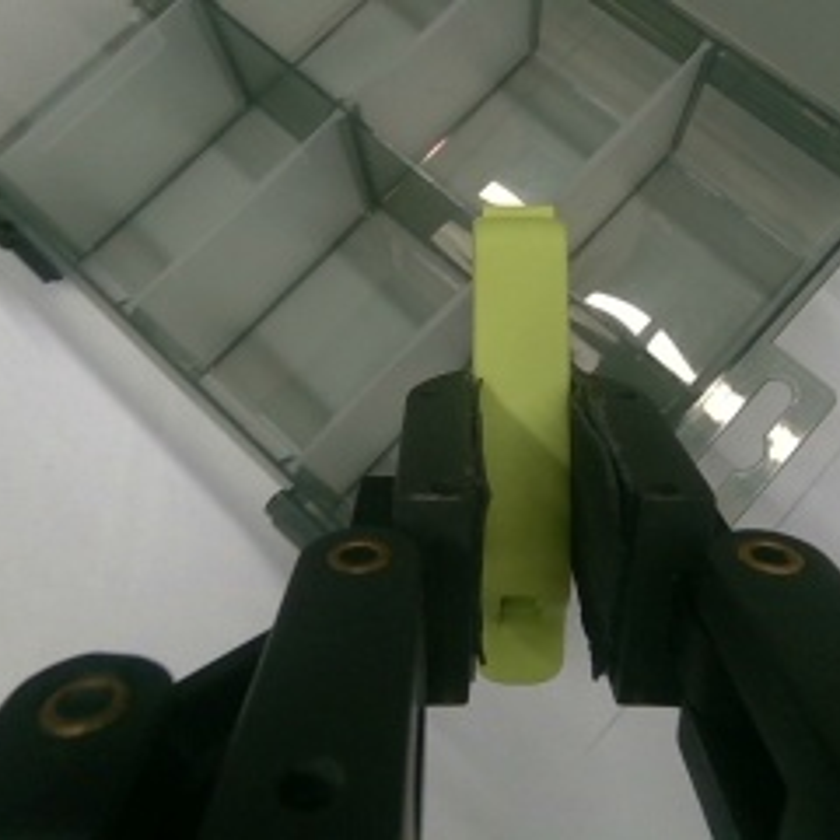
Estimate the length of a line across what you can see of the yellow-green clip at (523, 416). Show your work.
True span ≈ 5.8 cm
Opposite edges: (523, 208), (523, 684)
Span in pixels = 684 − 208 = 476 px
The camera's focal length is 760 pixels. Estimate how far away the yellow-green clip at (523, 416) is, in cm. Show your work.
Depth = focal length × true span ÷ span in pixels = 760 × 5.8 ÷ 476 = 9.3 cm
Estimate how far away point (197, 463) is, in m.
0.19
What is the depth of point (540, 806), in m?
0.17
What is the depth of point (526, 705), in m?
0.17
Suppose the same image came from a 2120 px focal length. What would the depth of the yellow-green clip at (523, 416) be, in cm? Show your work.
Depth = focal length × true span ÷ span in pixels = 2120 × 5.8 ÷ 476 = 25.8 cm
